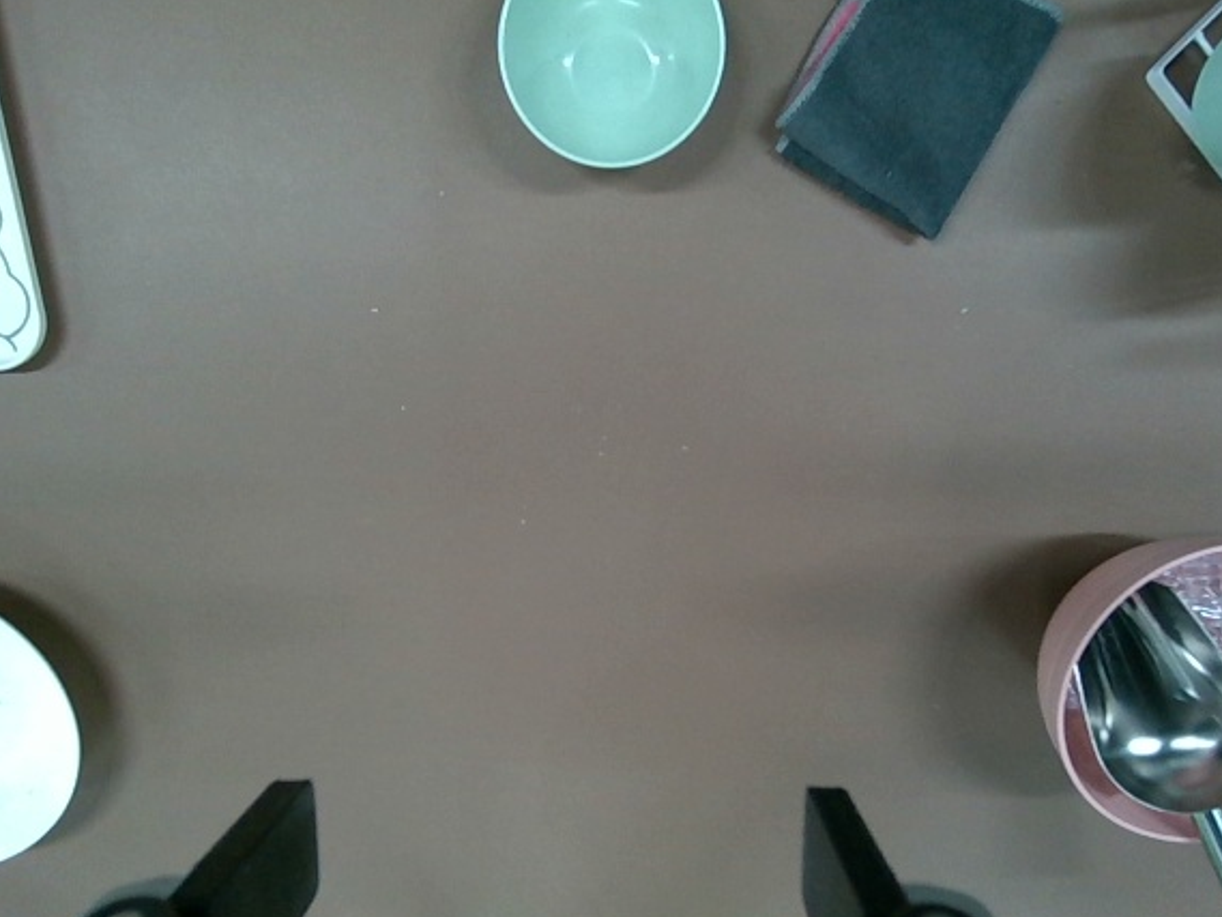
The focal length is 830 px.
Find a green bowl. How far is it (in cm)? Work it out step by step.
Pixel: (608, 65)
Edge pixels: (503, 76), (720, 76)
Apparent span = 720 - 503 = 217 px
Actual span: about 11.8 cm
Distance from the camera = focal length * actual span / apparent span = 830 * 11.8 / 217 = 45.1 cm
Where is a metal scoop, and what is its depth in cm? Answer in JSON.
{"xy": [1177, 724], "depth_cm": 50.2}
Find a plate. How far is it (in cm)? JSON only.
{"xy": [3, 724], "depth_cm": 58.0}
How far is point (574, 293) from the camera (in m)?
0.51
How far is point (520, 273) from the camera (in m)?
0.51
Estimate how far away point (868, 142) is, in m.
0.47
